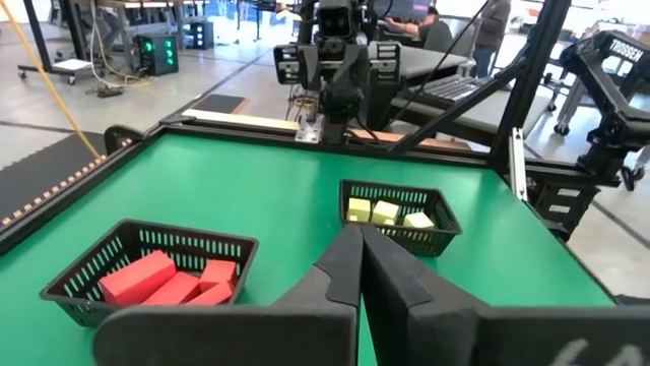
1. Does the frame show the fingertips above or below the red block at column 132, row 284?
above
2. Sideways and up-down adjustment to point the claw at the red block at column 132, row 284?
0.202 m left, 0.144 m down
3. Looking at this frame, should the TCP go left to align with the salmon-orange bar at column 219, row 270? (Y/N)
Y
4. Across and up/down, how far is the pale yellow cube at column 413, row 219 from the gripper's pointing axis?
0.112 m right, 0.149 m down
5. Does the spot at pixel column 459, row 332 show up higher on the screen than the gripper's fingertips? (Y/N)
N
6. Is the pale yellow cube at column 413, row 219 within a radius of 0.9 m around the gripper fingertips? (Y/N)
Y
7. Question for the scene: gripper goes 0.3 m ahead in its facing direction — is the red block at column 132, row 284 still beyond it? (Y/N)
N
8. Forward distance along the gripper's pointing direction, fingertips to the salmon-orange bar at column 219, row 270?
0.198 m
